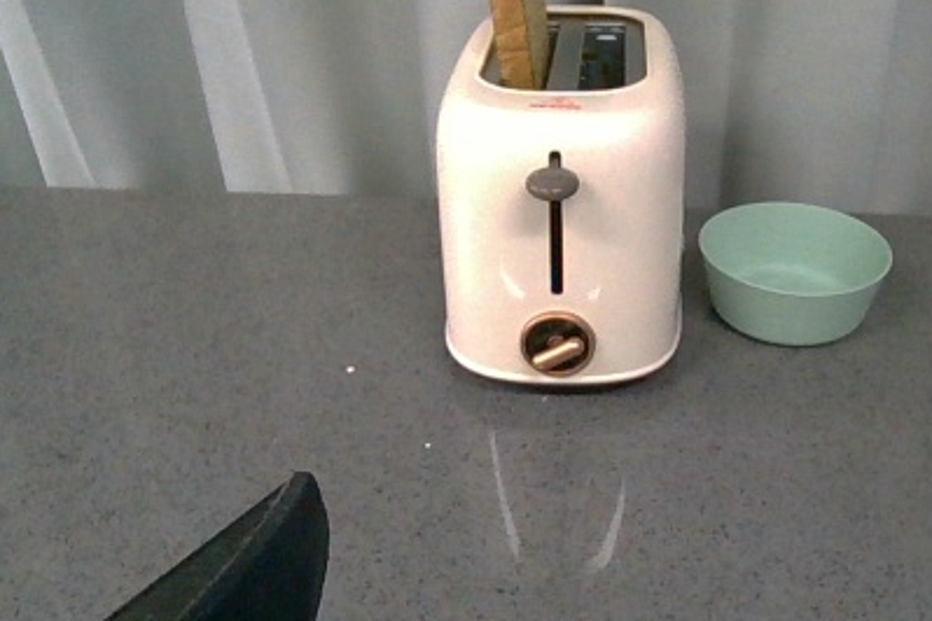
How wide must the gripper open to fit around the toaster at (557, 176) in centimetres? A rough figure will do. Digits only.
12
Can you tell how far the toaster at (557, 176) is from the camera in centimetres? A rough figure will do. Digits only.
43
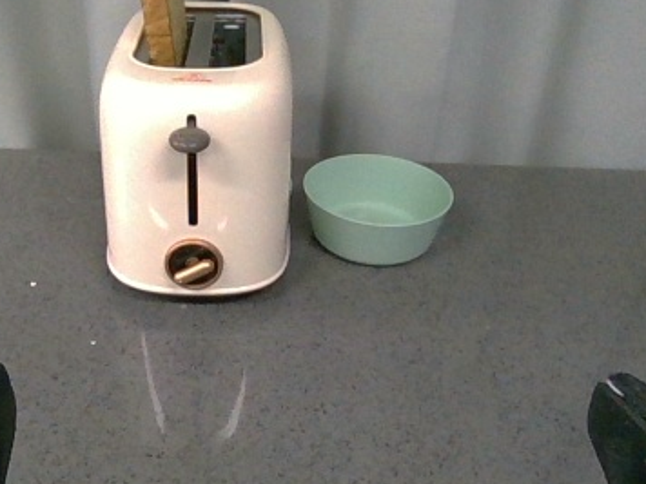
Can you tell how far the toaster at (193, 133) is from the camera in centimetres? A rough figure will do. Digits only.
43
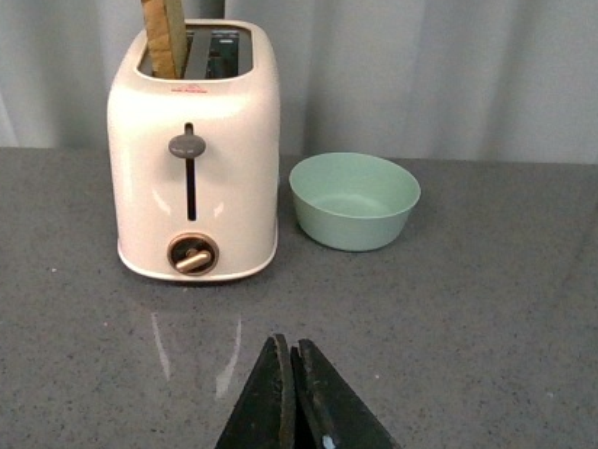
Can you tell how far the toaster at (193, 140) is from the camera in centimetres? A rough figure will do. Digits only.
38
